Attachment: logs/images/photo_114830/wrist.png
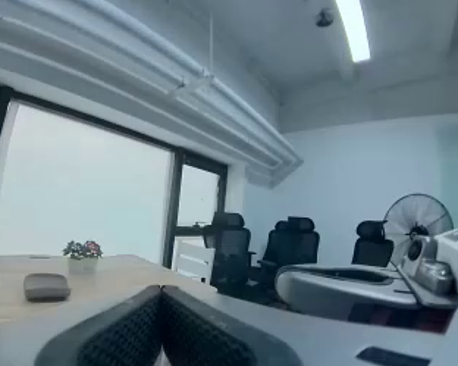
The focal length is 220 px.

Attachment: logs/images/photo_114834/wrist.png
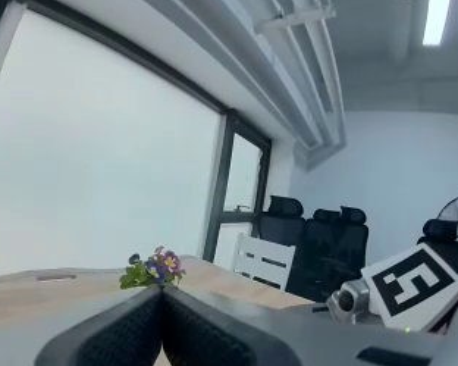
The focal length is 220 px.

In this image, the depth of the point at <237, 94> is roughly 5.0 ft.
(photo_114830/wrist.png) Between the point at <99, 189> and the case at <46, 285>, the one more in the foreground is the case at <46, 285>.
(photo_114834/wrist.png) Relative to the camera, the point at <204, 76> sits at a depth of 4.3 ft.
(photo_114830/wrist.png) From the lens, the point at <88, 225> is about 4.9 ft away.
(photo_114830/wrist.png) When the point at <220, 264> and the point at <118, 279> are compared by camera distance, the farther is the point at <220, 264>.
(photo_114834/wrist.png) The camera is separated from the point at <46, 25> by 2.0 ft.
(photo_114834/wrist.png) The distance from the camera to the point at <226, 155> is 5.9 ft.
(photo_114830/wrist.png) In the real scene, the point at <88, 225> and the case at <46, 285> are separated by 3.5 ft, point to point.
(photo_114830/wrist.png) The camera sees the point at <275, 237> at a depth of 9.9 ft.
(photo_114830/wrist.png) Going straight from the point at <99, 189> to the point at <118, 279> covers 3.1 ft.
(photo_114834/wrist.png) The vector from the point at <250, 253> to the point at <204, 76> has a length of 3.8 ft.
